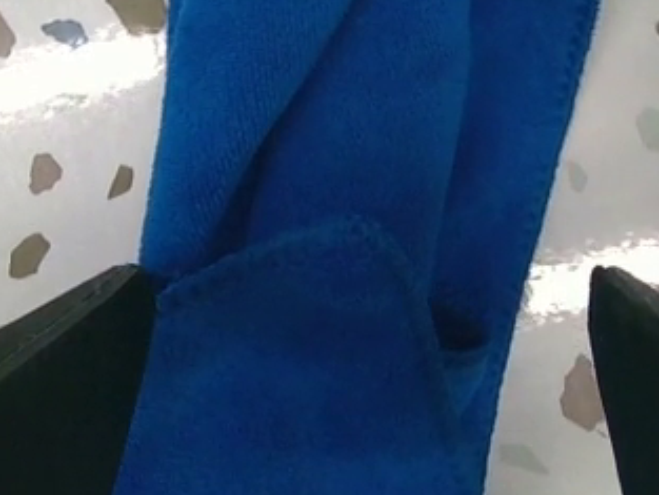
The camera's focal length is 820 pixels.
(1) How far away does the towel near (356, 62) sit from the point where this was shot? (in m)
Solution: ~0.179 m
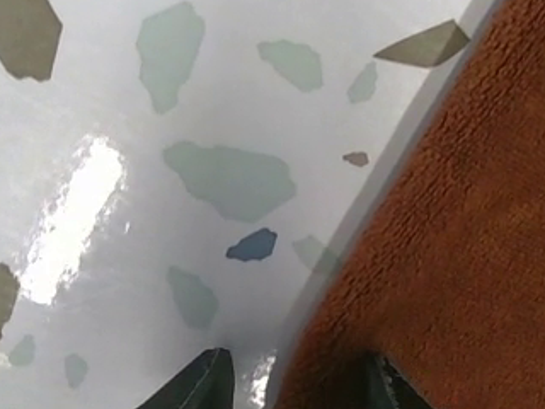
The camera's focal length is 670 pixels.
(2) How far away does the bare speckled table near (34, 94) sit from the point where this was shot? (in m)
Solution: ~0.133 m
